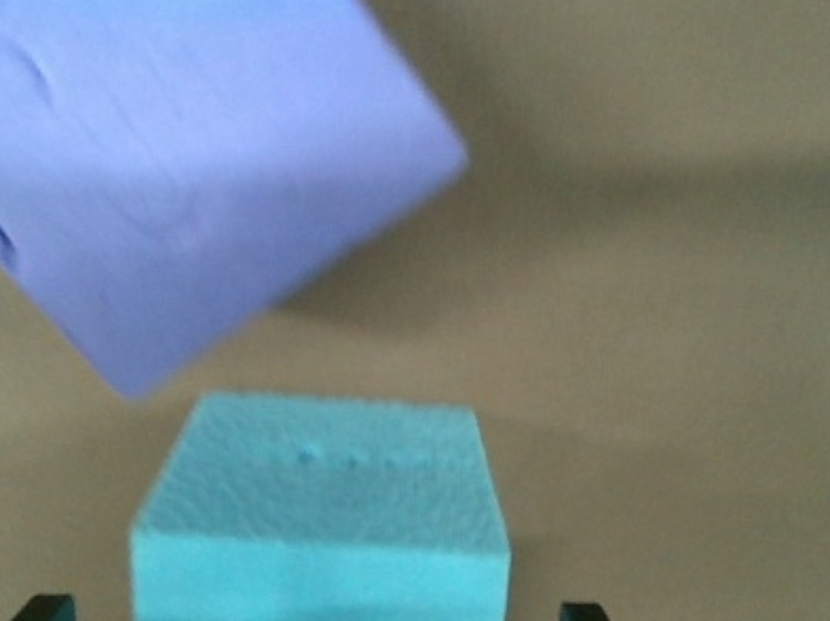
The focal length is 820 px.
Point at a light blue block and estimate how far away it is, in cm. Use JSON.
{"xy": [317, 603], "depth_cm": 12.2}
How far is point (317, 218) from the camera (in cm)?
10.5
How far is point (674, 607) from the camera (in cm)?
19.4
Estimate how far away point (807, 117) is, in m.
0.158
